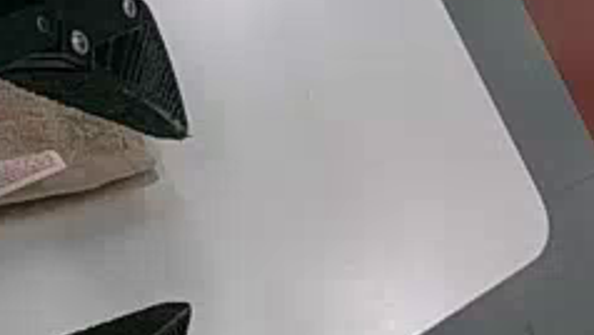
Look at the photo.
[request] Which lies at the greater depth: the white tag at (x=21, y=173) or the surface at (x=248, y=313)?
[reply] the surface at (x=248, y=313)
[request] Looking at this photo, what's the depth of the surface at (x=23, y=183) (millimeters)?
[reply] 229 mm
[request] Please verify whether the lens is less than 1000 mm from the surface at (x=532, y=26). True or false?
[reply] false
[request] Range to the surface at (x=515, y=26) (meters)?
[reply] 1.91 m
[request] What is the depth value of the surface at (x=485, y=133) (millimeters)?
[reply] 394 mm
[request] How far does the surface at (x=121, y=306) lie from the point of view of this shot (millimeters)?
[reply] 249 mm
